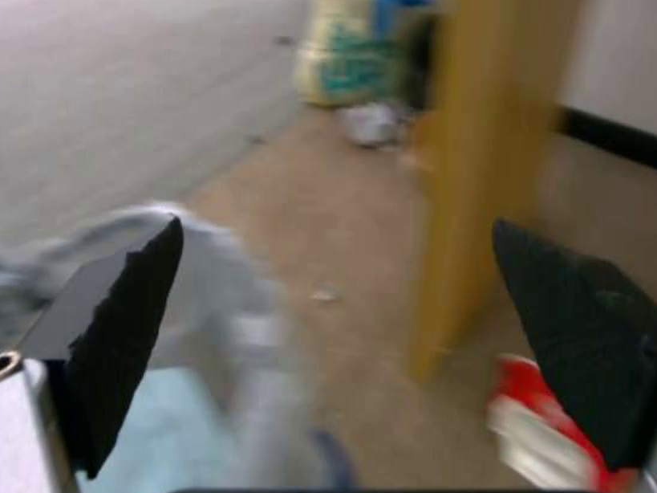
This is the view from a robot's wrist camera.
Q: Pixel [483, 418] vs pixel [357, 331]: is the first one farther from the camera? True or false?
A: False
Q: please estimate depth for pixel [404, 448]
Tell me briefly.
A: About 0.508 m.
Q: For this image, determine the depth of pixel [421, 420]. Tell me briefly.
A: Roughly 0.528 m from the viewpoint.
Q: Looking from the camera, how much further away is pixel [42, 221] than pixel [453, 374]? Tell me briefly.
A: 0.262 m.
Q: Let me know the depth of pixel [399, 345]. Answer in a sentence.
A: Pixel [399, 345] sits about 0.599 m away.
